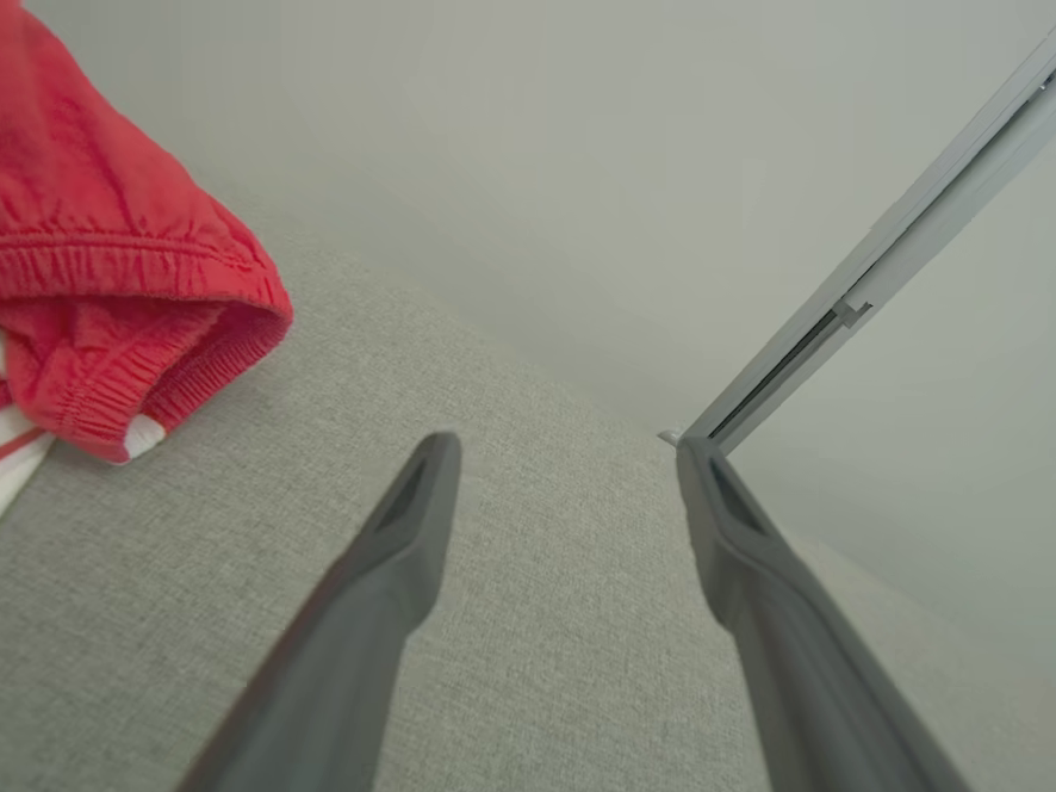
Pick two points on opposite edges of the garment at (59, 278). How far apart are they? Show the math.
Physical size ≈ 11.3 cm
Endpoints: (59, 42), (59, 435)
Size in the image = 435 - 42 = 393 px
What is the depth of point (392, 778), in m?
0.170
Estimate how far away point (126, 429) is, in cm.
17.7
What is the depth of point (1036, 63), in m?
0.523
